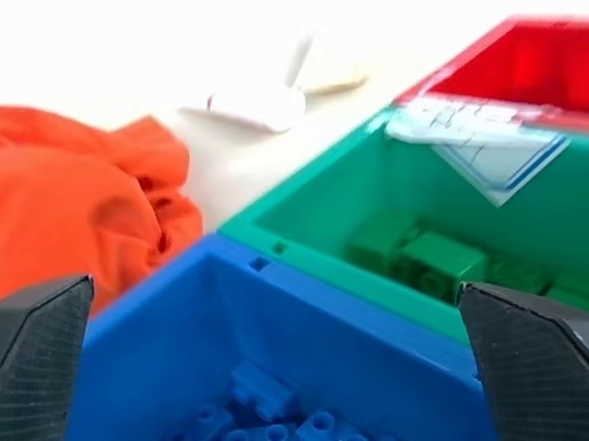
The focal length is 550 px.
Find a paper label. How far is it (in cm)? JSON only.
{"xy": [498, 154], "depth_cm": 23.9}
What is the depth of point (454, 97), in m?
0.31
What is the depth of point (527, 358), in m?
0.08
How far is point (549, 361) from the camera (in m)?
0.07
